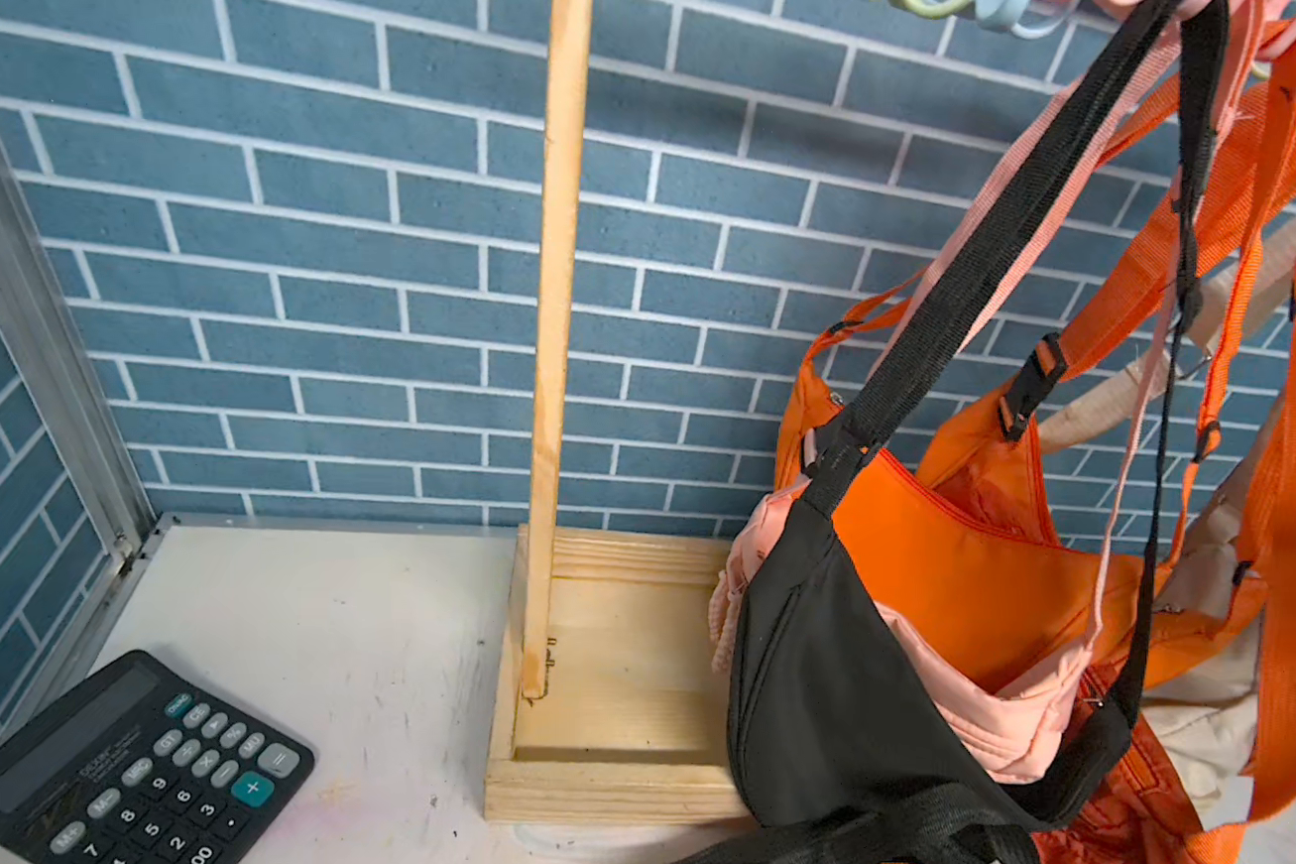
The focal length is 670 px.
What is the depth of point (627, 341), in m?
0.59
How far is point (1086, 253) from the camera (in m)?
0.59
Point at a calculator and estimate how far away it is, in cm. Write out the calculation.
Location: (134, 791)
Opposite edges: (29, 724), (249, 851)
Apparent span = √((249 - 29)² + (851 - 724)²) = 254 px
Real span ≈ 15.0 cm
Distance from the camera = focal length × real span / apparent span = 670 × 15.0 / 254 = 39.6 cm
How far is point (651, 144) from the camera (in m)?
0.49
